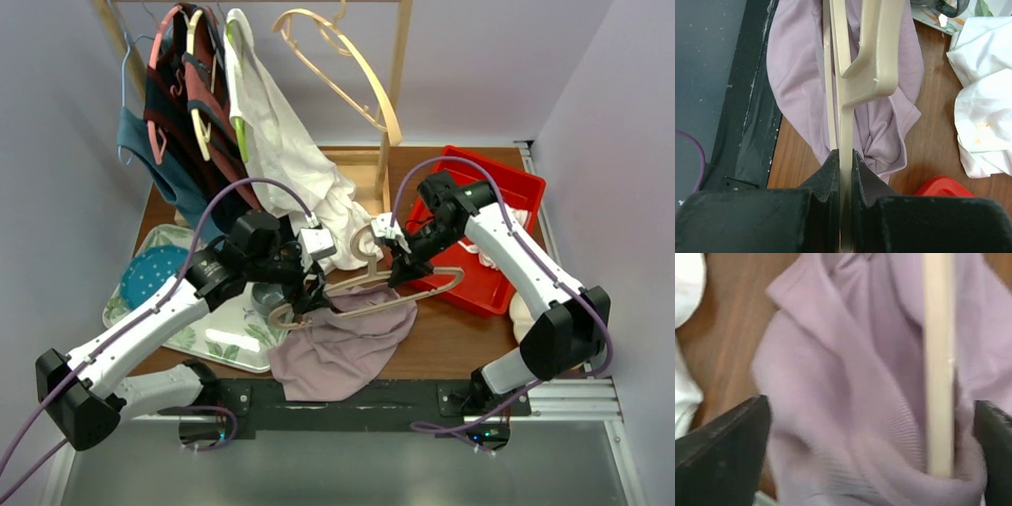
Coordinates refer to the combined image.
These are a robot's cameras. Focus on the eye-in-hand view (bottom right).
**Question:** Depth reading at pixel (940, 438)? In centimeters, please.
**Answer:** 12.0

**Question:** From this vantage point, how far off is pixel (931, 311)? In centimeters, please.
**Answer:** 12.1

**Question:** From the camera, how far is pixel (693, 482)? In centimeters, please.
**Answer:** 9.8

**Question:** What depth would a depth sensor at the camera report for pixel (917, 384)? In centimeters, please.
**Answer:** 30.9

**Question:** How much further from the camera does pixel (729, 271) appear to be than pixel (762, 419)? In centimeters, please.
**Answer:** 20.6

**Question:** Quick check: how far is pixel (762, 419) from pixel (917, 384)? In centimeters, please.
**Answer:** 18.1

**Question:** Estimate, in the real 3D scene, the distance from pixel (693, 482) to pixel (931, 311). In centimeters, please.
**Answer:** 7.3

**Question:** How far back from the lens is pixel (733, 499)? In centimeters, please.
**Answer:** 12.2

